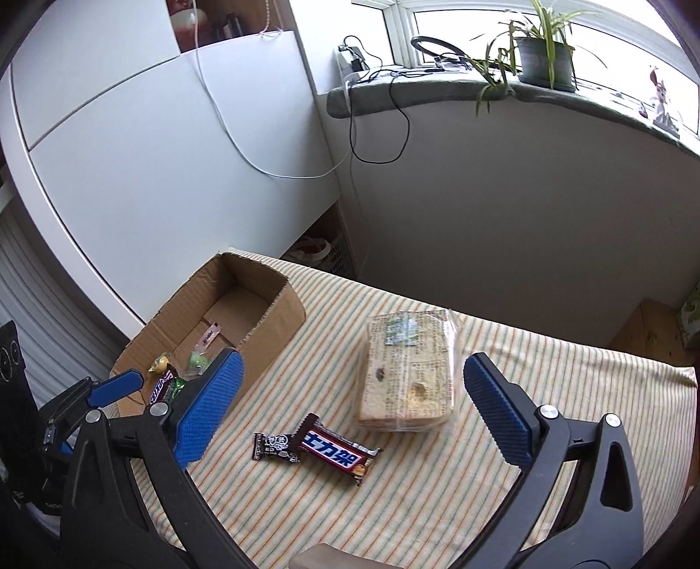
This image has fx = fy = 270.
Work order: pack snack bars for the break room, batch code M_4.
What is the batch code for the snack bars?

The batch code is M_4.

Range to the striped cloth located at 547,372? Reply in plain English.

The depth at the striped cloth located at 547,372 is 0.20 metres.

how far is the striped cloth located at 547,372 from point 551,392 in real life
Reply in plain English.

Measured in 3D, the distance from point 551,392 to the striped cloth located at 547,372 is 0.02 metres.

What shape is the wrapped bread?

Roughly rectangular.

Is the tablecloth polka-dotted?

No, it's striped.

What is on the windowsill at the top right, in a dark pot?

It is a green plant with long, thin leaves.

